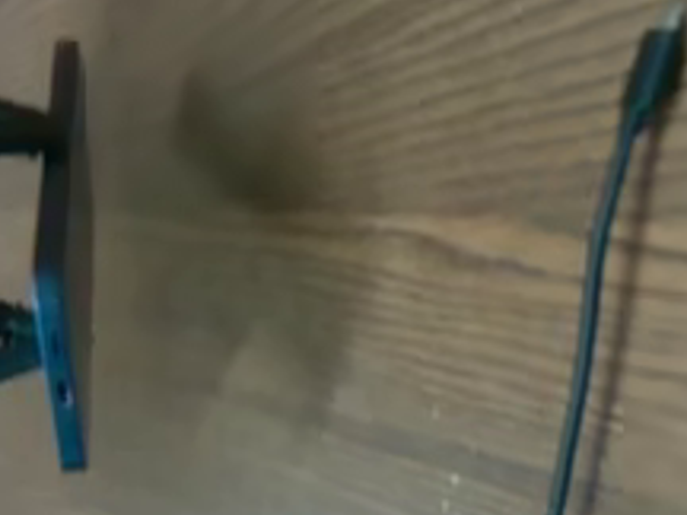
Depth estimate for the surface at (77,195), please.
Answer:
Approx. 33.5 centimeters.
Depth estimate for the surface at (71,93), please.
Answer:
Approx. 36.6 centimeters.
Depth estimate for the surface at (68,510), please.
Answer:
Approx. 61.2 centimeters.
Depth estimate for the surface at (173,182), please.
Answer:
Approx. 47.8 centimeters.
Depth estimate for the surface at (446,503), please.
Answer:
Approx. 33.3 centimeters.
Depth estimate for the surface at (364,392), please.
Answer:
Approx. 36.9 centimeters.
